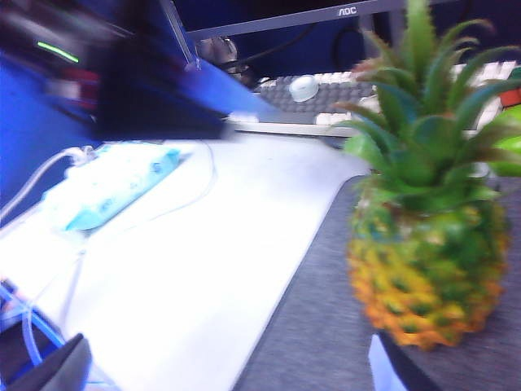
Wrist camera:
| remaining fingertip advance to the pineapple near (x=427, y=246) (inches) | 4.0 |
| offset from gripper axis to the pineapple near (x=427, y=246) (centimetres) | 9.8 to the right, then 5.2 down |
